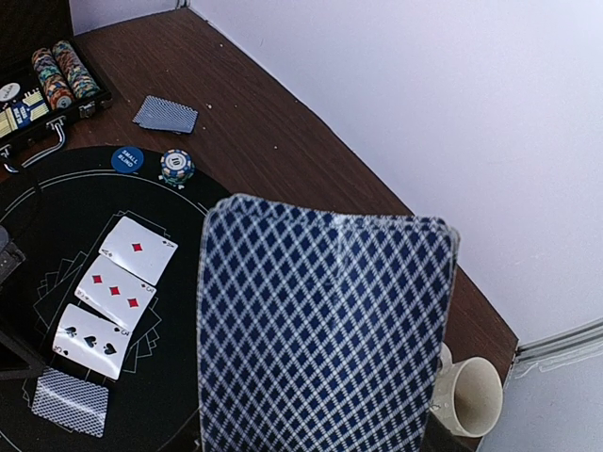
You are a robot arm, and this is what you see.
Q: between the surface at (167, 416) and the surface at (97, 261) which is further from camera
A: the surface at (97, 261)
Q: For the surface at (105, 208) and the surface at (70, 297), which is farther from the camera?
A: the surface at (105, 208)
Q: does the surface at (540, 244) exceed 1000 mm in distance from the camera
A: nope
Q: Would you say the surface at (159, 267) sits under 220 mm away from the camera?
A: nope
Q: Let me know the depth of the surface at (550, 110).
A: 342 mm
